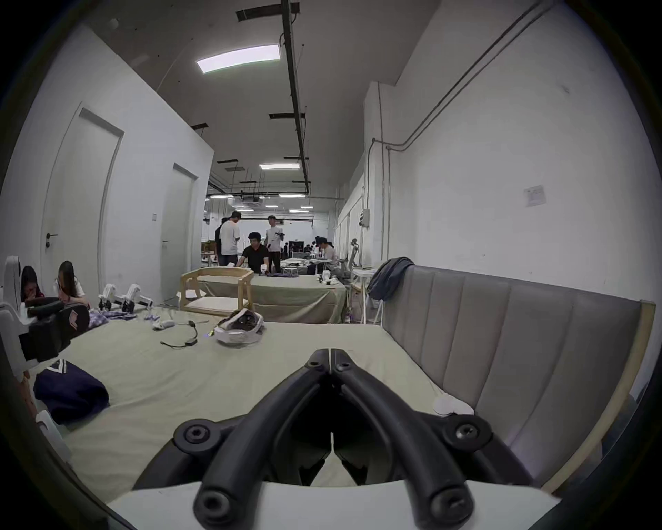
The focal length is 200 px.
which nearer point (x=406, y=246) or point (x=470, y=169) = point (x=470, y=169)
point (x=213, y=280) camera depth = 2.07 m
more distant: point (x=482, y=256) or point (x=263, y=369) = point (x=482, y=256)
estimated depth of point (x=408, y=112) = 3.06 m
depth of point (x=443, y=304) = 0.54 m
